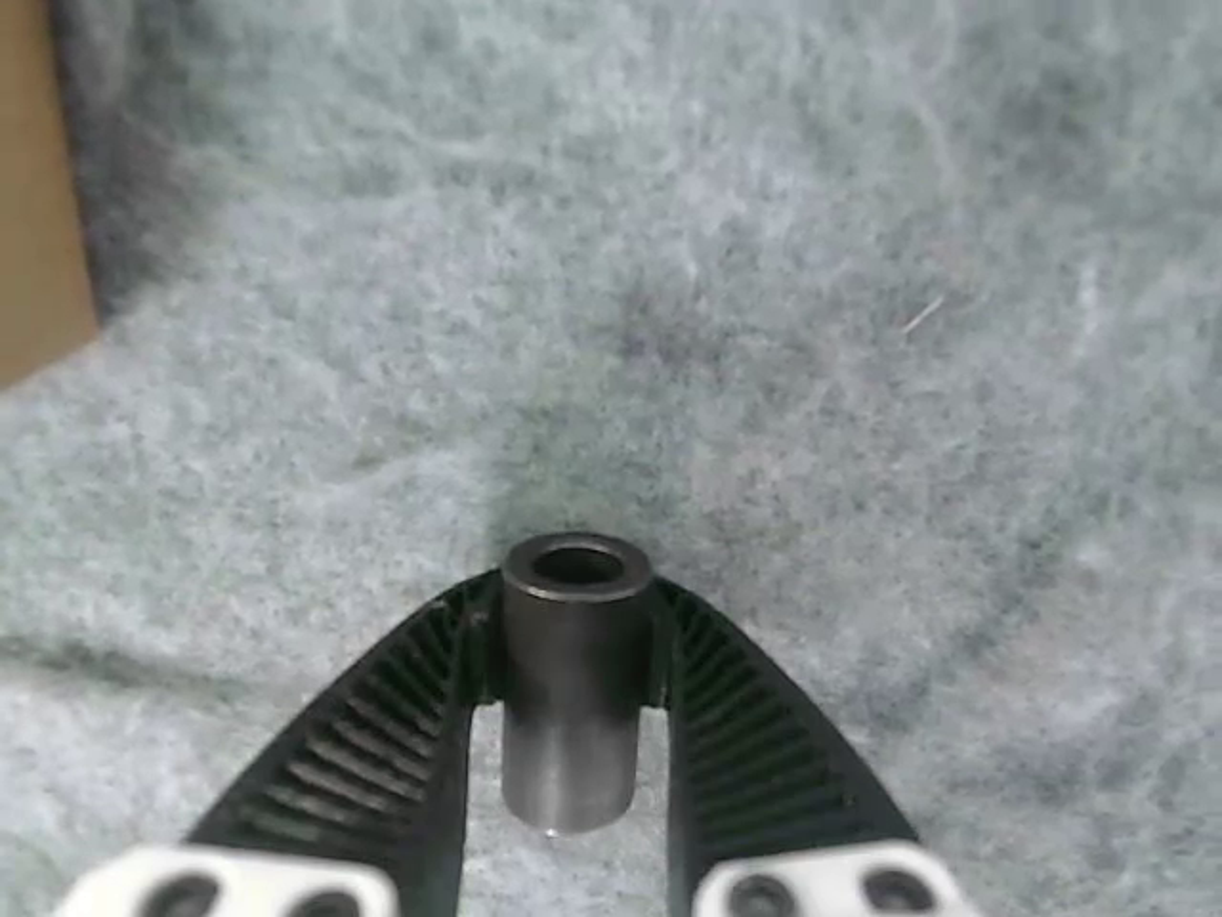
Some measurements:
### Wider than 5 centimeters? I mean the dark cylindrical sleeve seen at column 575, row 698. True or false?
False.

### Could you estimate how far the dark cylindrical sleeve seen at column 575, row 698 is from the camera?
4.2 inches.

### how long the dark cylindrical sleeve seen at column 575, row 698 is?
1.6 inches.

